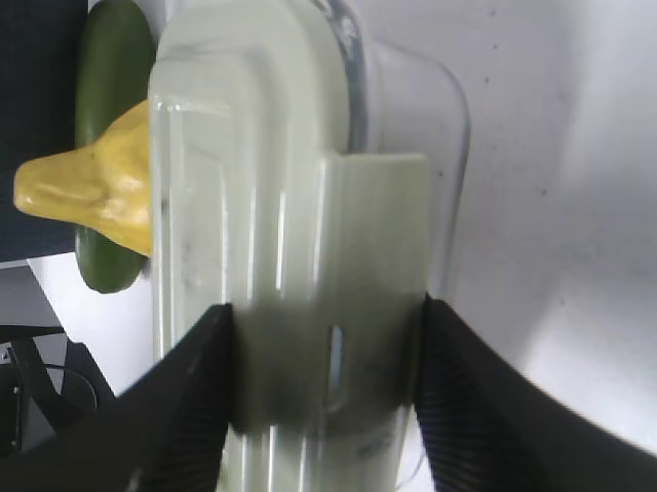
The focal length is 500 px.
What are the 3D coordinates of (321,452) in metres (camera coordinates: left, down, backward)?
(0.002, 0.043, -0.097)

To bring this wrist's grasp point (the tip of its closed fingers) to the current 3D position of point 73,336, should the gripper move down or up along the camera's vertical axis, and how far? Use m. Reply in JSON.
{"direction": "down", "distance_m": 0.079}

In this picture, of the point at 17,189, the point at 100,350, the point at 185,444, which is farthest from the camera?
the point at 100,350

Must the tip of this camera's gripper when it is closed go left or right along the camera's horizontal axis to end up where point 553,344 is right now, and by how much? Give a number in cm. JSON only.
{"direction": "right", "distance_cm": 5.8}

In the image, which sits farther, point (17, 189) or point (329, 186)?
point (17, 189)

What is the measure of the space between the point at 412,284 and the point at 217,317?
41 mm

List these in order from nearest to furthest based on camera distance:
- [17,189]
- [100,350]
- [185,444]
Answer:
[185,444]
[17,189]
[100,350]

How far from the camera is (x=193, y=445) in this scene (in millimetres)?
78

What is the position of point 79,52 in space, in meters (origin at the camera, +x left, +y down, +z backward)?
(0.139, -0.097, -0.280)

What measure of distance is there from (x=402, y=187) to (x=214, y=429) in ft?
0.18

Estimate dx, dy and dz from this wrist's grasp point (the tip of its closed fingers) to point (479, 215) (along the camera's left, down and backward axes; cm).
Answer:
(-4.3, -2.9, -2.0)

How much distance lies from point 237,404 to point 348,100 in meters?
0.07

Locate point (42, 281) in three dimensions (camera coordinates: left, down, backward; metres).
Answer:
(0.320, 0.060, -0.564)

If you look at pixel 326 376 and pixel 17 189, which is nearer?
pixel 326 376

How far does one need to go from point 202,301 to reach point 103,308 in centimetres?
33.4

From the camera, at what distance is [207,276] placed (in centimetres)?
11.7

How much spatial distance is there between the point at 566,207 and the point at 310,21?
2.97 inches

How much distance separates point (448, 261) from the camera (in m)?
0.15

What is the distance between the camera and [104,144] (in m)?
0.20

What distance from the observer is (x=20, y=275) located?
0.58 m

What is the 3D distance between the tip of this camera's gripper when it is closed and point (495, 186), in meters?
0.06

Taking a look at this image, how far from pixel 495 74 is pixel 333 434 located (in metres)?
0.10

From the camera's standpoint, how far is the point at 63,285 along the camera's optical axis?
494 millimetres

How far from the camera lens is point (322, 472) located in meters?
0.10

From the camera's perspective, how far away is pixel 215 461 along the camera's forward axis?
0.309 feet

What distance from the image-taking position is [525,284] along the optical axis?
0.436 feet
